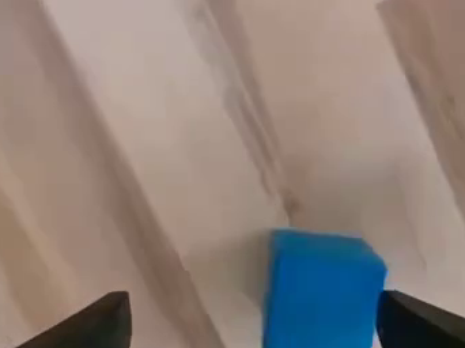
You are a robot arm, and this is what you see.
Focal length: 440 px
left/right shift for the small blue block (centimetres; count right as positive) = +2
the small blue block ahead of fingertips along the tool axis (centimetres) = 1
